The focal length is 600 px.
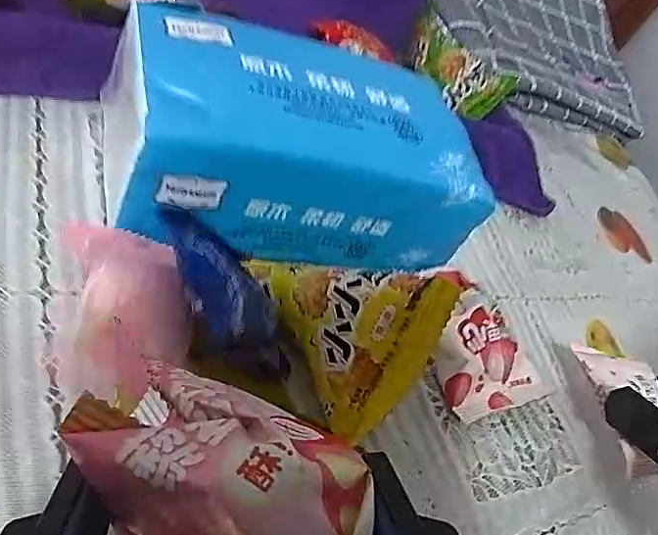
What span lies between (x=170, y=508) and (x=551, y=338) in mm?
268

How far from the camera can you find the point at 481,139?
345 mm

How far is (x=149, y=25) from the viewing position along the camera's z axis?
20.8 centimetres

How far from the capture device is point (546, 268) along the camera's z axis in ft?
1.168

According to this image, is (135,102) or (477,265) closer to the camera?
(135,102)

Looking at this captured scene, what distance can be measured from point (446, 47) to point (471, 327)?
0.195 m

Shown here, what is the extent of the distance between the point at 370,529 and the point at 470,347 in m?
0.156

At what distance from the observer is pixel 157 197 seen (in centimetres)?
19.6

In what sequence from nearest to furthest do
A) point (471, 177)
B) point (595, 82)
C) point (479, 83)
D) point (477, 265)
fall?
point (471, 177), point (477, 265), point (479, 83), point (595, 82)

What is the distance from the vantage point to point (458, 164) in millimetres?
248

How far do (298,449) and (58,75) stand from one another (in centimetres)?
21.4

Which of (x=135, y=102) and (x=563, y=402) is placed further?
(x=563, y=402)

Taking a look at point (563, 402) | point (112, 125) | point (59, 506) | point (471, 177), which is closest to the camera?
point (59, 506)

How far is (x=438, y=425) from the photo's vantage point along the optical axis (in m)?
0.233

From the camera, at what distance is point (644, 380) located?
25.8cm

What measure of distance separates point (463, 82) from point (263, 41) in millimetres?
172

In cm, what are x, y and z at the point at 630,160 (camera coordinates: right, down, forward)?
(33.3, -12.0, 59.6)

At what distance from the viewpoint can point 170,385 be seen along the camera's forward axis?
10.4 cm

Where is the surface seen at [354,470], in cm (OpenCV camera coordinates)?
(0.5, 3.3, 9.6)

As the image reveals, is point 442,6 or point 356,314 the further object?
point 442,6

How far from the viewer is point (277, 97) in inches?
8.32

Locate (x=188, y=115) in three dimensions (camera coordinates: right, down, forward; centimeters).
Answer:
(-4.4, -5.0, 18.8)

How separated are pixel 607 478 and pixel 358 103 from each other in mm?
213
